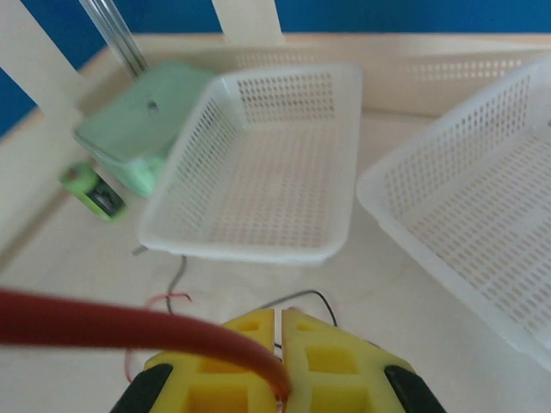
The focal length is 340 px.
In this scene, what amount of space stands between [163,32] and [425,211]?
2.027 feet

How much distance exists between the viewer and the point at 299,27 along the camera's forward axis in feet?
1.837

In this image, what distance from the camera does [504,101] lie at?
16.96 inches

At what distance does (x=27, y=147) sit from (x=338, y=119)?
1.930ft

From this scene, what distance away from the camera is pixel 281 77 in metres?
0.566

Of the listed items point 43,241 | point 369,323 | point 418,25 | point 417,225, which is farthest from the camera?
point 43,241

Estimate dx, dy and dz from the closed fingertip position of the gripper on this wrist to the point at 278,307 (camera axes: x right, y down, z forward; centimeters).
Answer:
(0.5, 9.5, 33.5)

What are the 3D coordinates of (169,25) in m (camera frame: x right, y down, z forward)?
(-0.211, -0.365, 0.676)

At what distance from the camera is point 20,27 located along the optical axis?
591mm

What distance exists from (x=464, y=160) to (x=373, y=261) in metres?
0.186

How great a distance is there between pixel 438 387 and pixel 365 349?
1.125ft

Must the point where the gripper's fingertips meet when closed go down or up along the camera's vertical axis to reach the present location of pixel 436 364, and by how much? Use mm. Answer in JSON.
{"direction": "down", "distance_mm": 132}

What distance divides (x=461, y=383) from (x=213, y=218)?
38.0cm

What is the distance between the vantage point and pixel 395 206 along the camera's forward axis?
0.427 meters

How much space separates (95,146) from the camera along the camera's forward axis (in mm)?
582

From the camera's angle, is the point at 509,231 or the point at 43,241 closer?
the point at 509,231

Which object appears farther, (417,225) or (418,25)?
(418,25)

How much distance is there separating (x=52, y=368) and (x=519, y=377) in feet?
1.833

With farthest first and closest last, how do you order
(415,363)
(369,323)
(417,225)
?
1. (417,225)
2. (369,323)
3. (415,363)

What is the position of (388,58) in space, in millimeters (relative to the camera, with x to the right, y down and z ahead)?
(182, -236, 534)

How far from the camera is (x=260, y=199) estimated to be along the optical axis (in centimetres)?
53.3

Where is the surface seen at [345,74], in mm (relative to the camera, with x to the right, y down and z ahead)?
(112, -206, 524)

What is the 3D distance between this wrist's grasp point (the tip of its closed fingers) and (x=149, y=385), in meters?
0.043

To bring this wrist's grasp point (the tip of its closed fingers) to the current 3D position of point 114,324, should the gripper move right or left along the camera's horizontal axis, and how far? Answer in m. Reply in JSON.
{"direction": "left", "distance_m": 0.018}

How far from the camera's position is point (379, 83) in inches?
22.71

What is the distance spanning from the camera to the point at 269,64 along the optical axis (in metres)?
0.647

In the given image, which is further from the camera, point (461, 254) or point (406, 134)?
point (406, 134)
